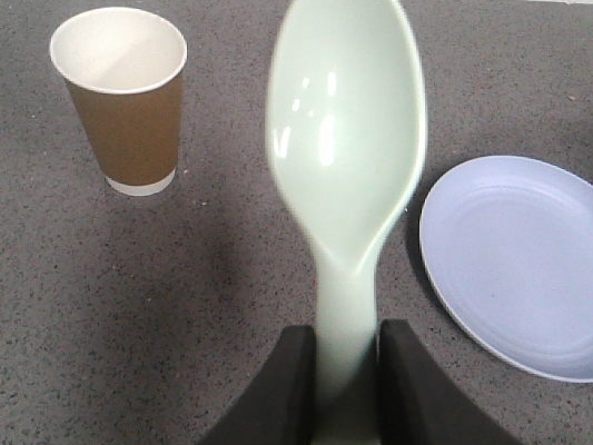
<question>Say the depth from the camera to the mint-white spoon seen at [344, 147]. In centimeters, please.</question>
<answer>About 13.3 cm from the camera.</answer>
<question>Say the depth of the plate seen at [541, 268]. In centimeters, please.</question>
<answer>About 49.6 cm from the camera.</answer>
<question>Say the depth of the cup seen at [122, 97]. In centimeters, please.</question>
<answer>About 36.0 cm from the camera.</answer>
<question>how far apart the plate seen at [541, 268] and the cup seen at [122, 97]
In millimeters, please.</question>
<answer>The distance is about 370 mm.</answer>
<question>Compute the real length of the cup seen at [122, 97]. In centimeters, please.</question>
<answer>Around 13.4 cm, longest side.</answer>
